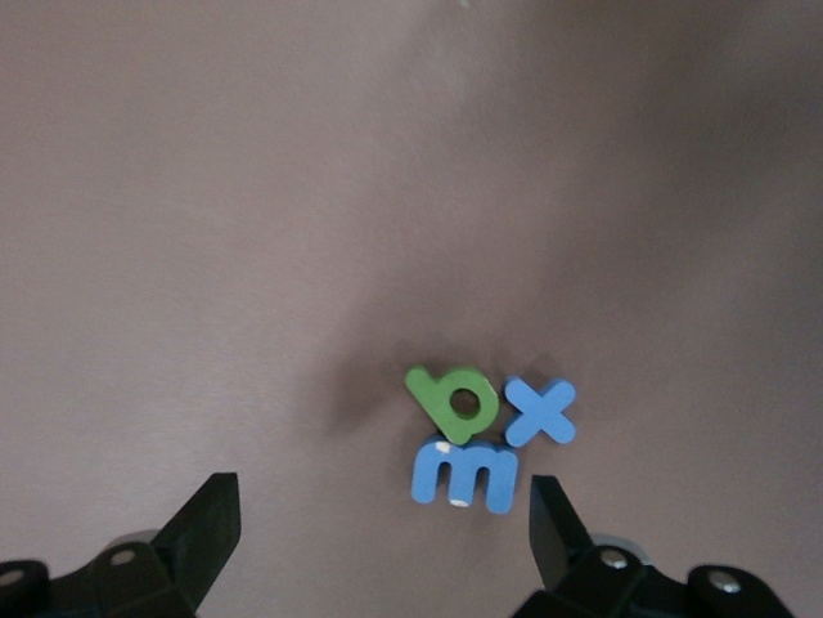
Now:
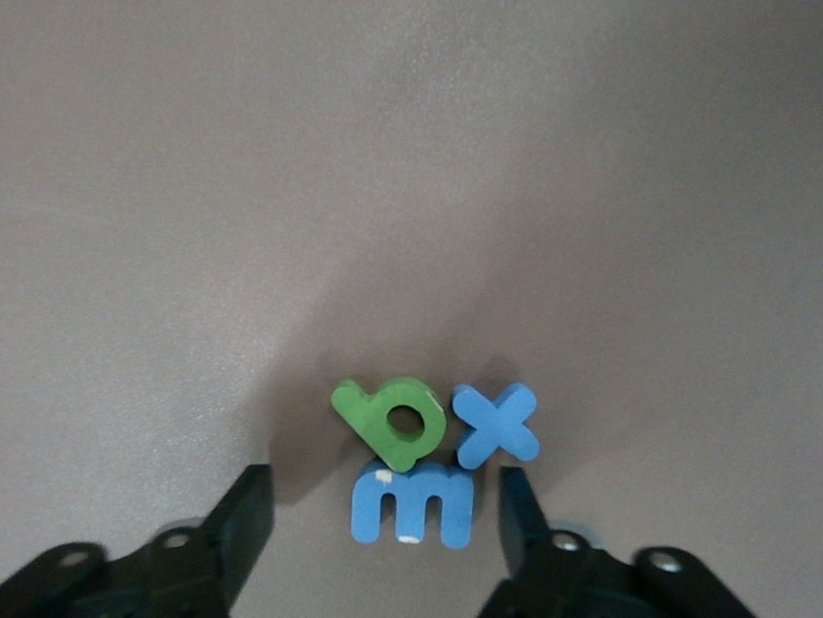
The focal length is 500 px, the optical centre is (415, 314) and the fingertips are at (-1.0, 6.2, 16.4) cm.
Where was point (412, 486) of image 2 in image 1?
[465, 457]
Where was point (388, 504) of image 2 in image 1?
[444, 471]
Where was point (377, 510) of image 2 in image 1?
[434, 476]
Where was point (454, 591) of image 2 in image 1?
[492, 553]
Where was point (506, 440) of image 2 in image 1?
[547, 425]
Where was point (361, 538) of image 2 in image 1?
[419, 499]
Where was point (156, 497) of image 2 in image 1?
[248, 453]
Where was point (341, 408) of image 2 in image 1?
[412, 387]
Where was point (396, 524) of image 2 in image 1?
[450, 489]
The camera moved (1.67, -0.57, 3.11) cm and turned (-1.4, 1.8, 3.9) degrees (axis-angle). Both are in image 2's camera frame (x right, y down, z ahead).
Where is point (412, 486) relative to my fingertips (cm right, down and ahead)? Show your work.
Same point in image 1: (465, 457)
Lens distortion: small
With the camera's turn undone = (465, 457) rotated by (1.4, -1.8, -3.9) degrees = (458, 440)
Disparity in x = 458 - 412 = 46 px
Pixels from centre = 458 - 415 = 43 px
Depth = (focal length * move right - pixels from centre * move ahead) / disparity = (500 * 1.67 - 43 * 3.11) / 46 = (835 - 133.73) / 46 = 701.27 / 46 = 15.2 cm
Right of the camera = (x - centre x) * depth / focal length = (412 - 415) * 15.2 / 500 = -0.1 cm
Down from the camera = (y - centre y) * depth / focal length = (486 - 314) * 15.2 / 500 = 5.2 cm
Offset = (right, down, depth) - fingertips = (-0.1, 5.2, 15.2) - (-1.0, 6.2, 16.4) = (0.9, -1.0, -1.2) cm
Between the fingers? maybe
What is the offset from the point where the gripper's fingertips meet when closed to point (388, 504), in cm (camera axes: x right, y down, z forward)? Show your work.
Same point in image 1: (444, 471)
Lens distortion: small
With the camera's turn undone = (444, 471) rotated by (1.4, -1.8, -3.9) degrees = (438, 456)
Disparity in x = 438 - 388 = 50 px
Pixels from centre = 438 - 415 = 23 px
Depth = (focal length * move right - pixels from centre * move ahead) / disparity = (500 * 1.67 - 23 * 3.11) / 50 = (835 - 71.53) / 50 = 763.47 / 50 = 15.3 cm
Right of the camera = (x - centre x) * depth / focal length = (388 - 415) * 15.3 / 500 = -0.8 cm
Down from the camera = (y - centre y) * depth / focal length = (504 - 314) * 15.3 / 500 = 5.8 cm
Offset = (right, down, depth) - fingertips = (-0.8, 5.8, 15.3) - (-1.0, 6.2, 16.4) = (0.2, -0.4, -1.1) cm
Between the fingers? yes
